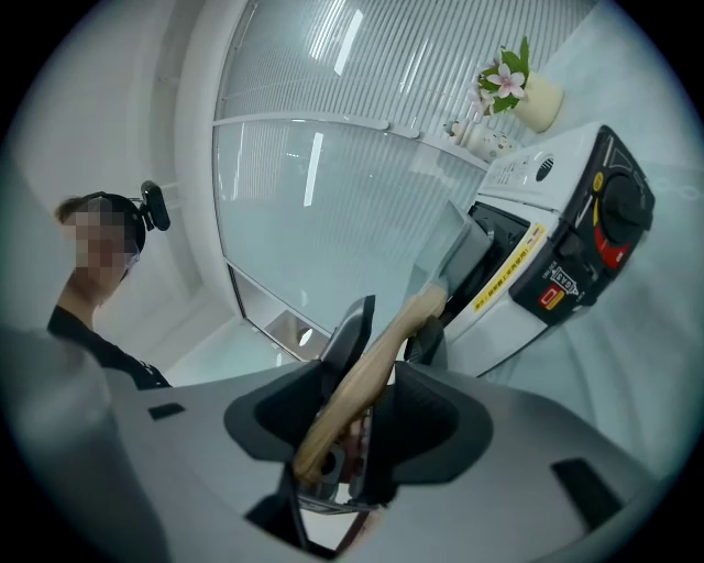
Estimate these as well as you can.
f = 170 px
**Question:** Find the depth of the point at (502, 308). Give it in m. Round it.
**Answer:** about 0.10 m

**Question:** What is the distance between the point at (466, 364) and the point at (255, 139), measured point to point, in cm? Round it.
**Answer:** about 112 cm

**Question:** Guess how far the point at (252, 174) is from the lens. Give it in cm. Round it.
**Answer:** about 74 cm

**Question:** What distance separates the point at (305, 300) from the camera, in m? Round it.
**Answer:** about 1.04 m

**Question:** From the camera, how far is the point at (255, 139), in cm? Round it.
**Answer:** about 62 cm

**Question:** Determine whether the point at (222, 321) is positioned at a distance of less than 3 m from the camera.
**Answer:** yes

